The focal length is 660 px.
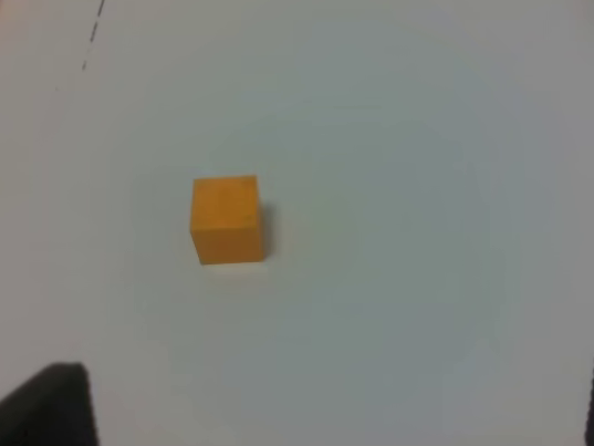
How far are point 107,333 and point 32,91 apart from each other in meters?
0.231

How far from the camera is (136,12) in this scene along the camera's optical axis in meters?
0.573

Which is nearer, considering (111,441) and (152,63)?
(111,441)

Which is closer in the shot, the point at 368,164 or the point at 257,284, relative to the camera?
the point at 257,284

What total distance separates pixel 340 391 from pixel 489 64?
0.290 m

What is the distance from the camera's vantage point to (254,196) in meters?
0.387

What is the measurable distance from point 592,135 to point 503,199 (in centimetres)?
8.9

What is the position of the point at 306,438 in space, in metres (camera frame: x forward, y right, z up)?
(0.340, 0.005, -0.109)

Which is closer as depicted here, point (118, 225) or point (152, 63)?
point (118, 225)

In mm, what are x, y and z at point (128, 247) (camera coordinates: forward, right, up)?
(420, -105, -15)

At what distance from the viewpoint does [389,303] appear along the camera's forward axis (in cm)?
38.6

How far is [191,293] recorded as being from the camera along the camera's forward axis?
397mm

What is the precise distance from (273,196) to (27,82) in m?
0.229

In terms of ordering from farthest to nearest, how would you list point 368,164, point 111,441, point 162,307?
point 368,164, point 162,307, point 111,441

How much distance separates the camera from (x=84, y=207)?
1.452 feet

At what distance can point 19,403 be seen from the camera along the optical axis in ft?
0.332

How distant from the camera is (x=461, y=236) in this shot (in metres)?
0.414

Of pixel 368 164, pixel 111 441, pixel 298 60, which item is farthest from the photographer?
pixel 298 60

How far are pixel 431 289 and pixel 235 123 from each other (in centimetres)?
19.2

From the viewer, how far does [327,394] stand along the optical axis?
0.354m

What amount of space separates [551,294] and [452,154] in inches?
4.74

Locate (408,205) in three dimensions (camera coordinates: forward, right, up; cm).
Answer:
(43.0, 7.2, 1.1)

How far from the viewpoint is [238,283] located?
0.400 m
